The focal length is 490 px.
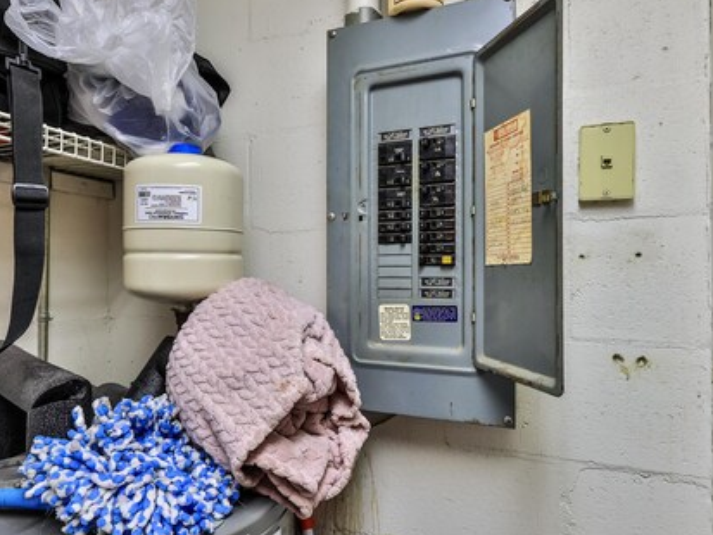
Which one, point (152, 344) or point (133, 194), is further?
point (152, 344)

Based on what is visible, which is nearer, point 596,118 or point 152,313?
point 596,118

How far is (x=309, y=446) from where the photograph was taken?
773mm

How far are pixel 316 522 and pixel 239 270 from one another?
1.93ft

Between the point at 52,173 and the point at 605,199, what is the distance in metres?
1.13

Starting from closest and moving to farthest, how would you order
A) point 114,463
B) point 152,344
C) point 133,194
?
point 114,463 → point 133,194 → point 152,344

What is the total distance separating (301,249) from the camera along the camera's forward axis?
3.54ft

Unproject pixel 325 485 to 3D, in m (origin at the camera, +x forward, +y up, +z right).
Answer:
(0.76, -0.34, -0.05)

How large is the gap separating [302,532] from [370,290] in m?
0.51

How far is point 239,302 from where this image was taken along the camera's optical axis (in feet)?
2.72

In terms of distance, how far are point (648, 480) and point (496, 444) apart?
0.80ft

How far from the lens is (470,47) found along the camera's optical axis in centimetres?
89

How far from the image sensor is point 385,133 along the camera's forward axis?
958 millimetres

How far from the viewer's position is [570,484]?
0.90 meters

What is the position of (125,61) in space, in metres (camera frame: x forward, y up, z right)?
(0.81, 0.35, -0.40)

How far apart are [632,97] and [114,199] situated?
3.76 feet

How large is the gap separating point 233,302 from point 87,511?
0.37 m

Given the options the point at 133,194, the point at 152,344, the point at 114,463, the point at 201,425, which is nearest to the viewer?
the point at 114,463

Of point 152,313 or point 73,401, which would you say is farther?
point 152,313

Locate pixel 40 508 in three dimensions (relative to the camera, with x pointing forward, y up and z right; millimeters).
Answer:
(611, -316, -415)

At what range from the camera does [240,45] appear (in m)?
1.13

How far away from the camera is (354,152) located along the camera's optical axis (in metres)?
0.98

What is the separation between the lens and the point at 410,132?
94 cm
